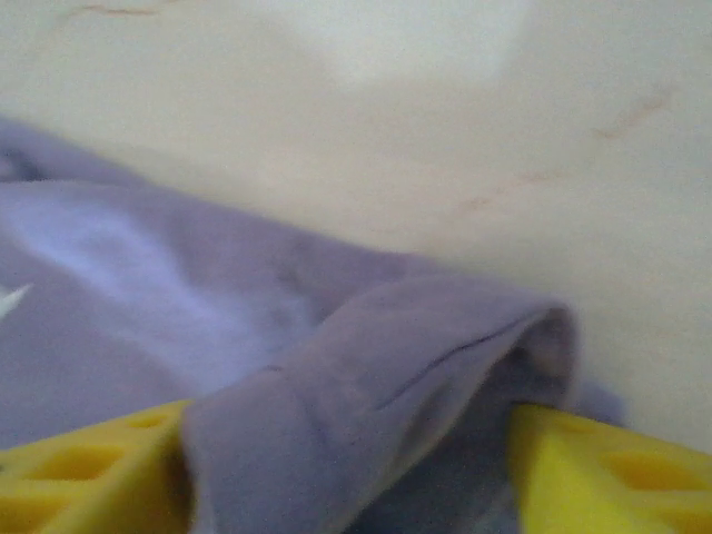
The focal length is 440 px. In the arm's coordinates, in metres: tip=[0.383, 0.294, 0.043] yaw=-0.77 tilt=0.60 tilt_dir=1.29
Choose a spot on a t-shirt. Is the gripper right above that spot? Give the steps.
T-shirt: at (378, 356)
Where the gripper would land: (360, 423)
Offset right in the picture ≈ 0.009 m
Offset up in the picture ≈ 0.017 m
Picture right, in the arm's axes = (cos(yaw), sin(yaw)) = (cos(-0.77), sin(-0.77)) = (0.718, -0.696)
Picture up, in the arm's axes = (-sin(yaw), cos(yaw)) = (0.696, 0.718)
Move = offset right * picture right + offset up * picture up = 0.009 * (0.718, -0.696) + 0.017 * (0.696, 0.718) = (0.018, 0.006) m
Goal = tip + move = (0.383, 0.294) + (0.018, 0.006) = (0.401, 0.300) m
Length of the move = sqrt(0.018^2 + 0.006^2) = 0.019 m
Lined up (within 0.02 m)? 0.019 < 0.02, so yes
